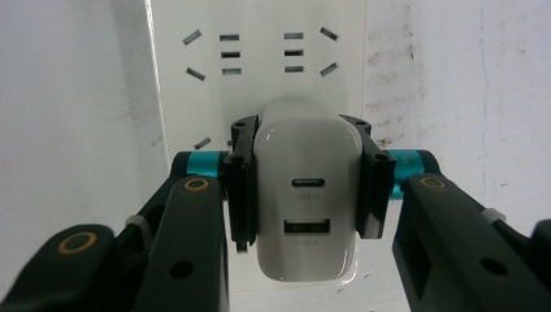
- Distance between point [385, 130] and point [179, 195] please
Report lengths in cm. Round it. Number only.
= 12
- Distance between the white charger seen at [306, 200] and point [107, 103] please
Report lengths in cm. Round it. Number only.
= 12
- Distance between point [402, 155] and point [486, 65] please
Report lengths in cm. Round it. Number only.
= 12
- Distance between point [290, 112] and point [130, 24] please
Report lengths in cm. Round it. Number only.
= 10
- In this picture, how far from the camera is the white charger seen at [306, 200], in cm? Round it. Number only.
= 8
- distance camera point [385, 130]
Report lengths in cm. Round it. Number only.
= 15
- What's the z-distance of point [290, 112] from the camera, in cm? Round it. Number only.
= 8
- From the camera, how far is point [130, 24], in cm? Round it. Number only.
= 13
